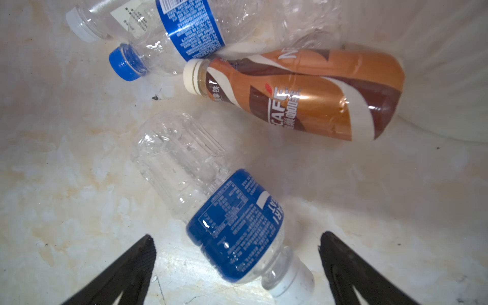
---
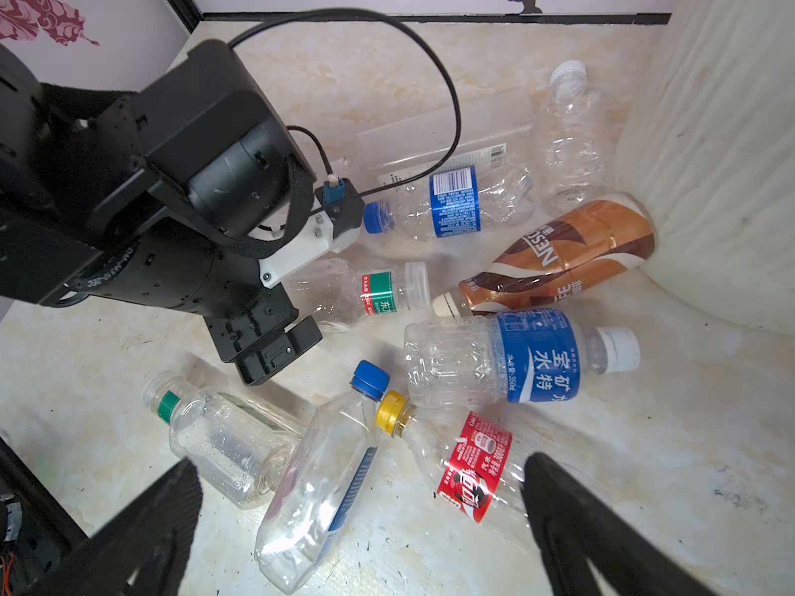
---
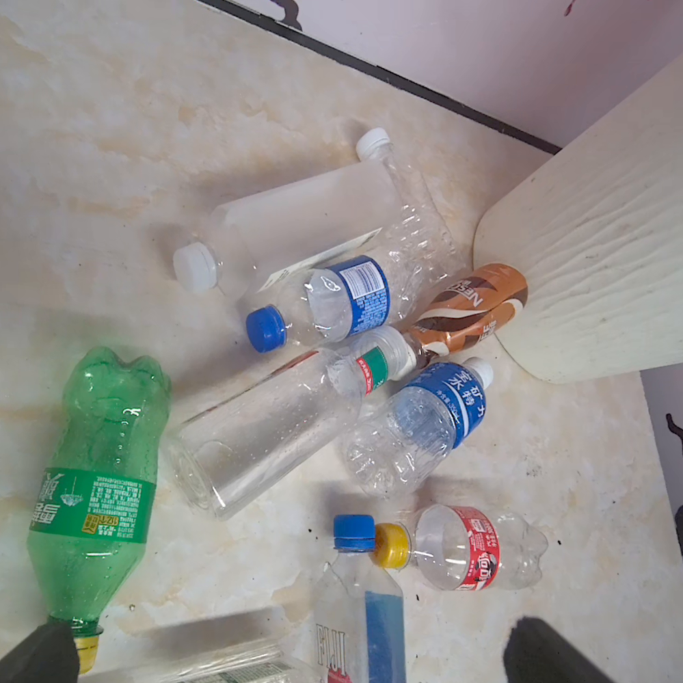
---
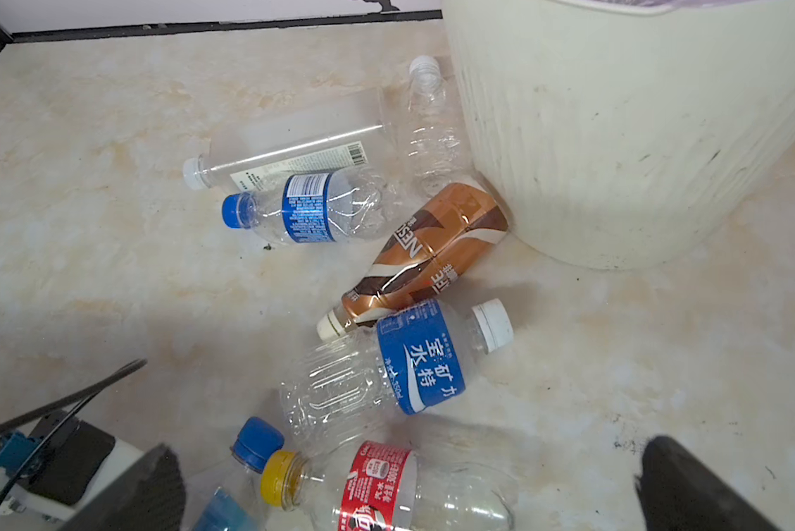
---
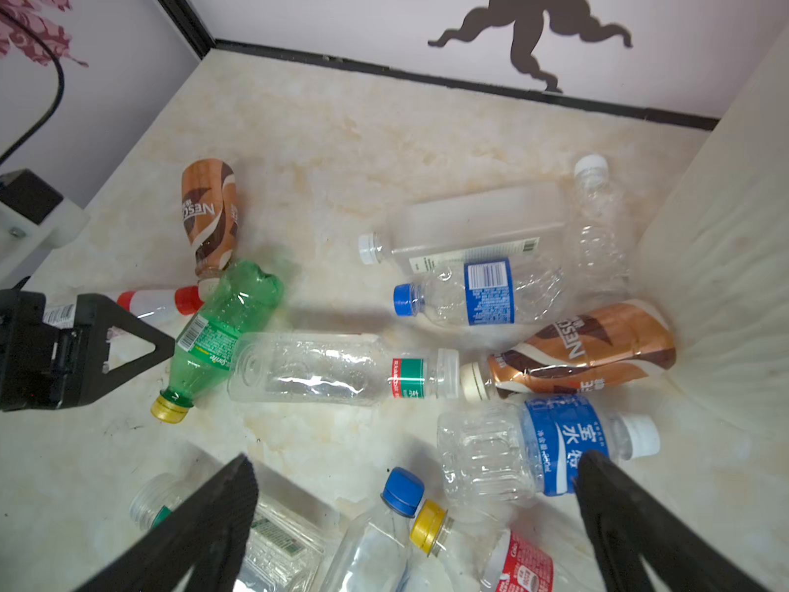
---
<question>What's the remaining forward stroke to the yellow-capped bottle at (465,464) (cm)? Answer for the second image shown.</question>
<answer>8.4 cm</answer>
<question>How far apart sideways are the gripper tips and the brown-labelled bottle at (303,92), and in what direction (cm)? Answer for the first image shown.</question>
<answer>4.5 cm to the right</answer>
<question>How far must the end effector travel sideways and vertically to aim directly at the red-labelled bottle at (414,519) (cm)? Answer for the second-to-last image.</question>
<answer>0.5 cm to the right, 18.3 cm down</answer>
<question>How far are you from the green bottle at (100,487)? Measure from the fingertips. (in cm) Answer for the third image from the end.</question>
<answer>17.5 cm</answer>
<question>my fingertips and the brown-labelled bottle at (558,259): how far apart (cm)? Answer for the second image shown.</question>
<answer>22.9 cm</answer>
